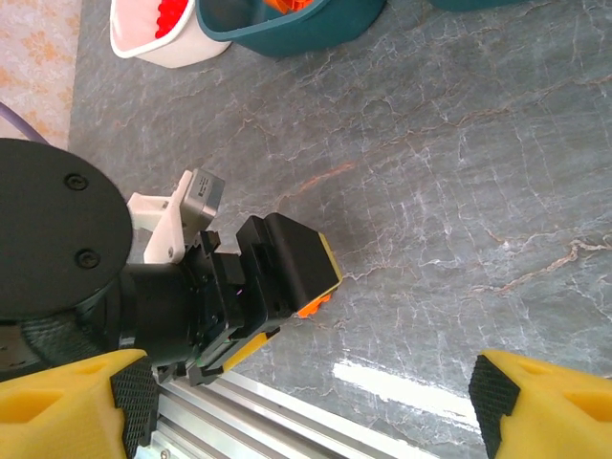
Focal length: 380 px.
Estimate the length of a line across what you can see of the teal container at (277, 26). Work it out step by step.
True size ≈ 13.3 cm
Edge pixels: (202, 28), (366, 28)
Size in pixels = 366 - 202 = 164 px
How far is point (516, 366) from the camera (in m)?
0.08
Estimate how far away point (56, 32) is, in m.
0.68
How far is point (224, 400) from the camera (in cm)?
36.1
